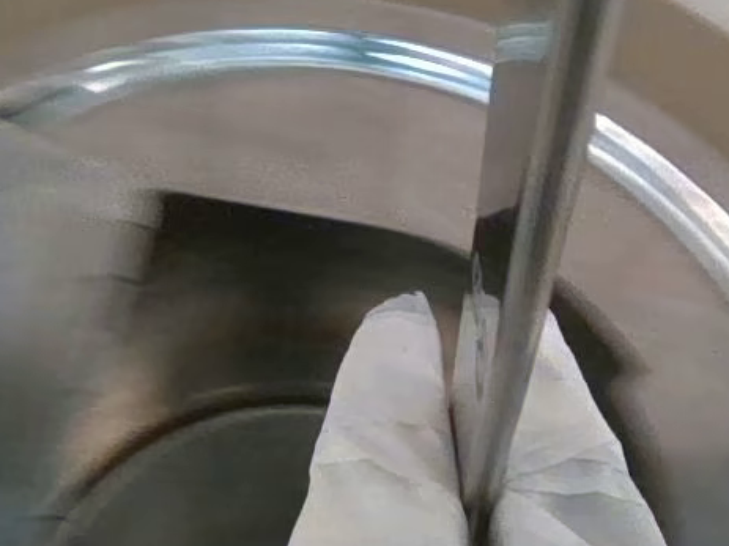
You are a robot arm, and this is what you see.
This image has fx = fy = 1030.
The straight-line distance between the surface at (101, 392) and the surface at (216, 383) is 2.3 cm.
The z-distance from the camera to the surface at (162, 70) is 24.4 cm.
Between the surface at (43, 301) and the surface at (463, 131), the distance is 10.4 cm.
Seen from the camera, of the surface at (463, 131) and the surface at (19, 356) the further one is the surface at (463, 131).
